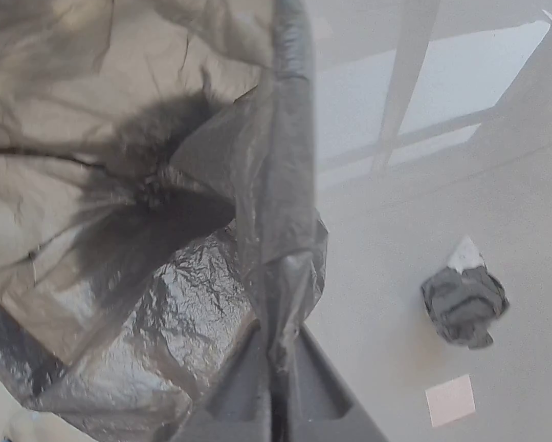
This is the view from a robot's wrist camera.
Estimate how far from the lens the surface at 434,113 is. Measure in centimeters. approx. 39.7 cm
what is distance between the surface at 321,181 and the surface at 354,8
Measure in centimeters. approx. 43.6 cm
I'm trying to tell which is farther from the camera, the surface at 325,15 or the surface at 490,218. the surface at 325,15
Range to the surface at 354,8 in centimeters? approx. 47.8 cm
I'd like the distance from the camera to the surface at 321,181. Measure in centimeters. approx. 42.8 cm
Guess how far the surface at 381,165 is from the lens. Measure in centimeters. approx. 40.6 cm
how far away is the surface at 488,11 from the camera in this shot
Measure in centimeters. approx. 39.6 cm
